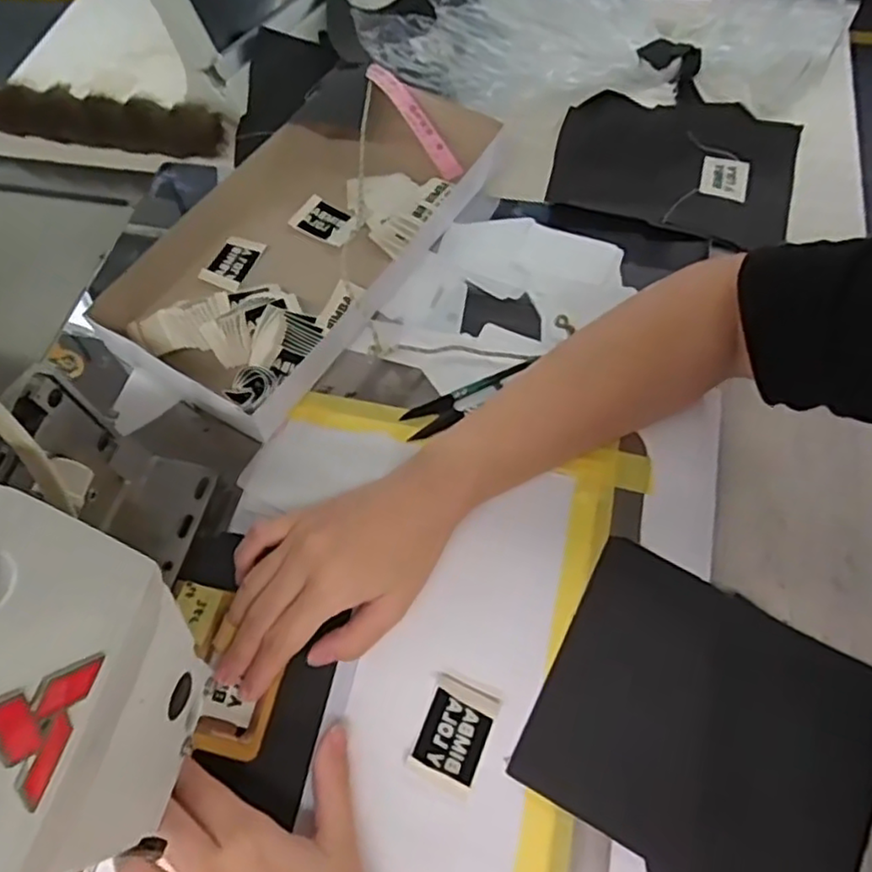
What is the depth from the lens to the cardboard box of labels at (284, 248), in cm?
50.0
